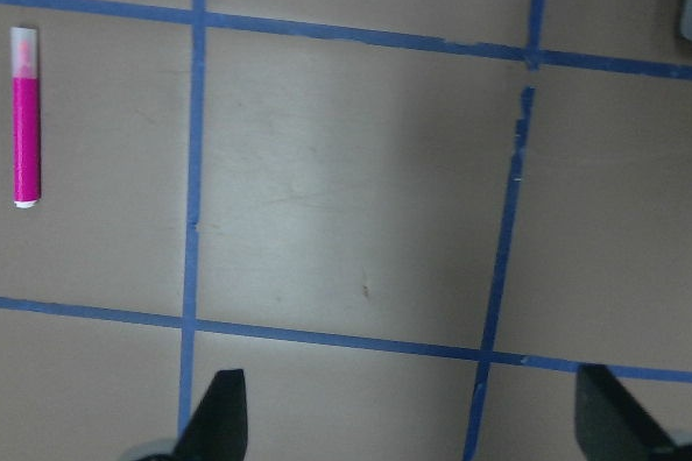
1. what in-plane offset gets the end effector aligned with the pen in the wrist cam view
25.3 cm left and 8.3 cm up.
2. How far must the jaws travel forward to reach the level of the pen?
22.9 cm.
